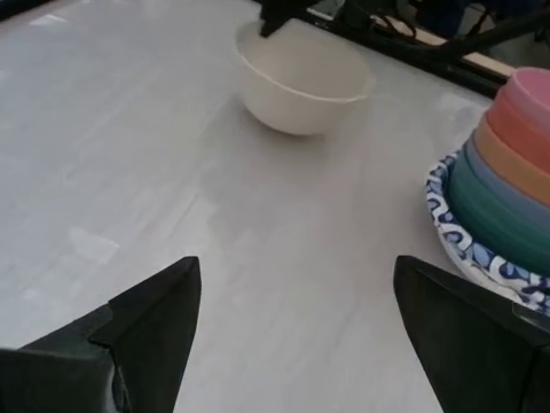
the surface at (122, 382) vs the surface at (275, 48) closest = the surface at (122, 382)
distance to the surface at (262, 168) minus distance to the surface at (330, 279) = 2.7 in
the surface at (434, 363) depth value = 3.4 in
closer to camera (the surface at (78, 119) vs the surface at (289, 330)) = the surface at (289, 330)
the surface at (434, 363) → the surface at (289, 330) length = 7.5 in
